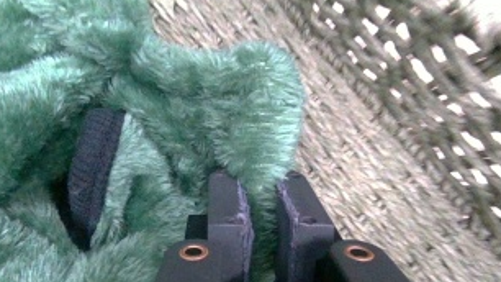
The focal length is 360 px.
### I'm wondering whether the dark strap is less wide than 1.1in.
Yes.

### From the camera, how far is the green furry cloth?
4in.

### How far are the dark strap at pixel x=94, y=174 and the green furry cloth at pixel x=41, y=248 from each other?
1in.

